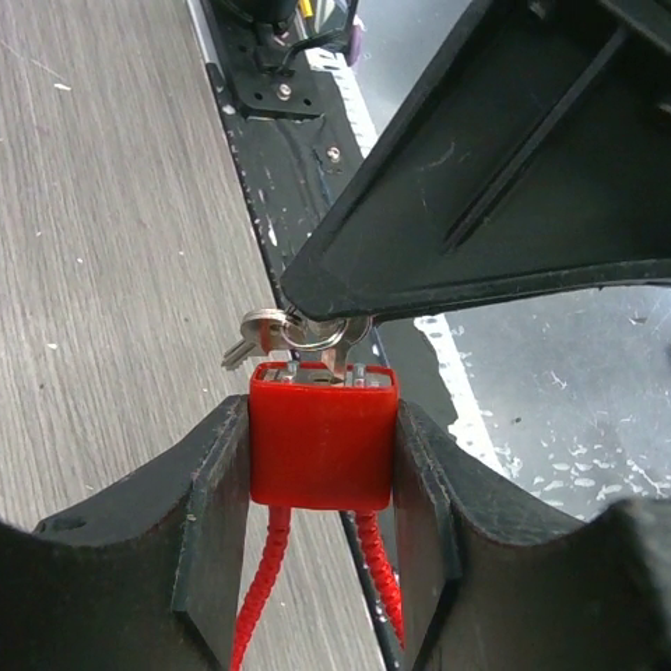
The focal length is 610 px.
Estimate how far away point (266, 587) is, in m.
0.153
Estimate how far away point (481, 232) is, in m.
0.120
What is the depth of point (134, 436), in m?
0.295
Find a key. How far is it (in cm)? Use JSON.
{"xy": [264, 322], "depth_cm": 14.2}
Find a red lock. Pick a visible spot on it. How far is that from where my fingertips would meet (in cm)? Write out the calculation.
Where the fingertips would meet: pixel (315, 411), depth ~ 14.9 cm
Red lock: pixel (322, 422), depth ~ 13.2 cm
Forward = object depth - fingertip depth = 13.2 - 14.9 = -1.7 cm
Right of the fingertips ~ 0.2 cm
Down from the fingertips ~ 0.0 cm
Straight-line distance = sqrt(forward**2 + right**2 + down**2) = sqrt((-1.7)**2 + 0.2**2 + 0.0**2) = 1.7 cm
